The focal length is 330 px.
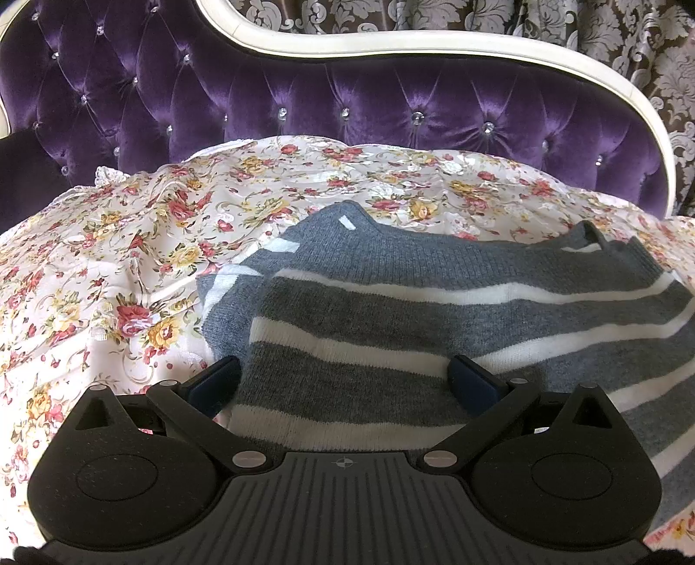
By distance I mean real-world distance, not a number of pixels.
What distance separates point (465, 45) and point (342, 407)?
1.506 feet

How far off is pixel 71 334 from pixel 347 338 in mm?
188

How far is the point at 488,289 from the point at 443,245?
0.054 metres

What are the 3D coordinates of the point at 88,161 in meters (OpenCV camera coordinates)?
(-0.436, -0.222, 0.392)

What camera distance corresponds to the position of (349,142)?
415mm

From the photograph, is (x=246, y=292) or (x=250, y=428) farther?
(x=246, y=292)

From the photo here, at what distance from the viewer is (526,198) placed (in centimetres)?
30.5

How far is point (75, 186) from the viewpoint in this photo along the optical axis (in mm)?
379

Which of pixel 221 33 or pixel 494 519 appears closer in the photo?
pixel 494 519

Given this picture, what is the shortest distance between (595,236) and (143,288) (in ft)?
1.234

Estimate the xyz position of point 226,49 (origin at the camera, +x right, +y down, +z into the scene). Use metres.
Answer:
(-0.179, -0.369, 0.368)

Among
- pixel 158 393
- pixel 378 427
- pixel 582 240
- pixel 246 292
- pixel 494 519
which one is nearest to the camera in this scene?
pixel 494 519

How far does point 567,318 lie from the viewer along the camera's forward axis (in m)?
0.142

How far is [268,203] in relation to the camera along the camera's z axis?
277 millimetres

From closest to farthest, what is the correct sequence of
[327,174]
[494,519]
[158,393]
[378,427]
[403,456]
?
[494,519] → [403,456] → [158,393] → [378,427] → [327,174]

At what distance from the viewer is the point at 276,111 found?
1.350 ft

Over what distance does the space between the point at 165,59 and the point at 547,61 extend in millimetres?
566

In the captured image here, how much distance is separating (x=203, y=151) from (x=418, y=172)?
1.055 ft

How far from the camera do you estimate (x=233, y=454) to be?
0.061m

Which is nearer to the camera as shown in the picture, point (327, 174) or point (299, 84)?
point (327, 174)

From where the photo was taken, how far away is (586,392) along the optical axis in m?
0.073

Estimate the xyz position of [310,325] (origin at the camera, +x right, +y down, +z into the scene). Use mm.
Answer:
(-14, 15, 138)

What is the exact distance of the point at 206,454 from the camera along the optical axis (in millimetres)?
61
